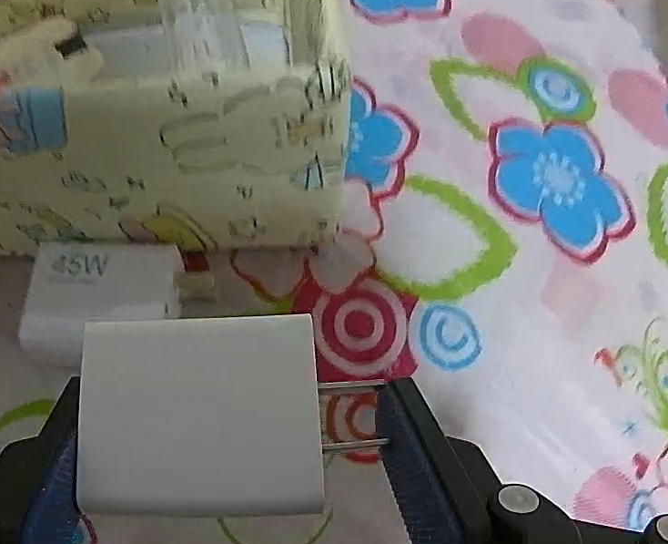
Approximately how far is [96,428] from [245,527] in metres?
0.109

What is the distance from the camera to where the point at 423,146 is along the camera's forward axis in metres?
0.261

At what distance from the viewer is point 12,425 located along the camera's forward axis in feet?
0.615

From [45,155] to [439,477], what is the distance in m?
0.143

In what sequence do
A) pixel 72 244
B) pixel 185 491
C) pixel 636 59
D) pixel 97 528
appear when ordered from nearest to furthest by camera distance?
pixel 185 491
pixel 97 528
pixel 72 244
pixel 636 59

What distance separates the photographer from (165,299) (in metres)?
0.191

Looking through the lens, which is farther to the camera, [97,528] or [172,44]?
[172,44]

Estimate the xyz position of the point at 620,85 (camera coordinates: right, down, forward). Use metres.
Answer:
(0.178, -0.109, 0.297)

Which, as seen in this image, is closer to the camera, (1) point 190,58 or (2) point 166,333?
(2) point 166,333

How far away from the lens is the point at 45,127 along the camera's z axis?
0.466 feet

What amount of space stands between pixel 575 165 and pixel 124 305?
22.1cm

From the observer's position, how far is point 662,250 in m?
0.245

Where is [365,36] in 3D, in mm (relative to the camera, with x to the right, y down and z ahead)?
(21, -131, 296)

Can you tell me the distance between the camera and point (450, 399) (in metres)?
0.207

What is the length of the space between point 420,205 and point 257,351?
0.158 metres

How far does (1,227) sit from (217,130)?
4.13 inches

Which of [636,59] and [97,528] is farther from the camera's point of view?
[636,59]

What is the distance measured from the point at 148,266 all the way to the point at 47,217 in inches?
1.70

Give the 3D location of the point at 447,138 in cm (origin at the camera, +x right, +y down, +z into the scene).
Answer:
(5.6, -6.4, 26.5)

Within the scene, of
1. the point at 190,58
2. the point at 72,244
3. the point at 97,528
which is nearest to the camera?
the point at 97,528

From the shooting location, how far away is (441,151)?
261 mm

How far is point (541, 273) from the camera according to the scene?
233 mm

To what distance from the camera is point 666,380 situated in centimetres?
21.4
